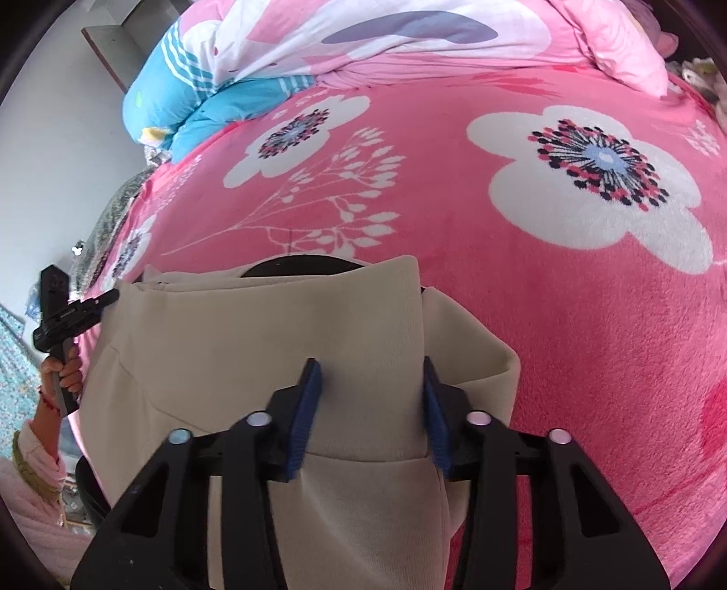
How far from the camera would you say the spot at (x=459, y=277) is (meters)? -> About 0.15 meters from the camera.
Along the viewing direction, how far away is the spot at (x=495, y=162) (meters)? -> I'd estimate 0.19 meters.
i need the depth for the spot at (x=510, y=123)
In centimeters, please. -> The depth is 21 centimeters.
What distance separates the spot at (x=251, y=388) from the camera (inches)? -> It's roughly 5 inches from the lens.
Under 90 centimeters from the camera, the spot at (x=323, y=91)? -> yes
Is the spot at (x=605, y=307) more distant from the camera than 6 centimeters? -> yes
